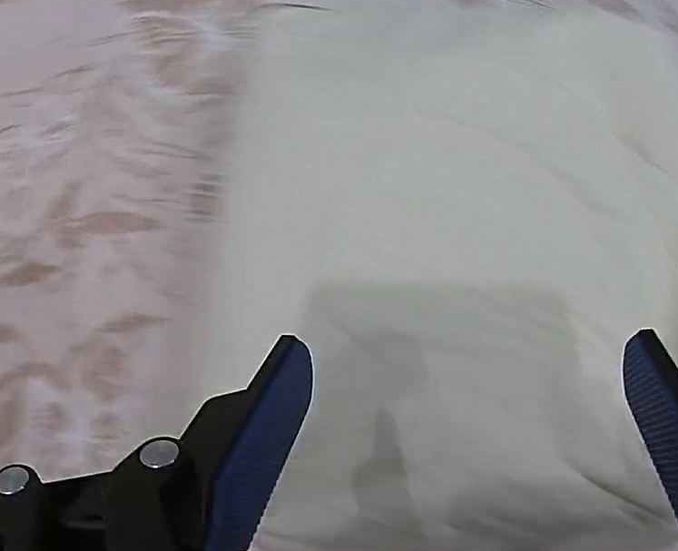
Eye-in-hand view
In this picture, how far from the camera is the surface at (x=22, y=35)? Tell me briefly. About 0.364 m from the camera.
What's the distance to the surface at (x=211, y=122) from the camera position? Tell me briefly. Close to 0.358 m.
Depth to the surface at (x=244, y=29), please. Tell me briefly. 0.405 m from the camera.
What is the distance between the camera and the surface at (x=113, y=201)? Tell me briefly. It's roughly 0.319 m from the lens.
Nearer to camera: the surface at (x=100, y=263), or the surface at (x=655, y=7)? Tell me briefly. The surface at (x=100, y=263) sits closer.
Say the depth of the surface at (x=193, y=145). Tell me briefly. It's about 0.347 m away.
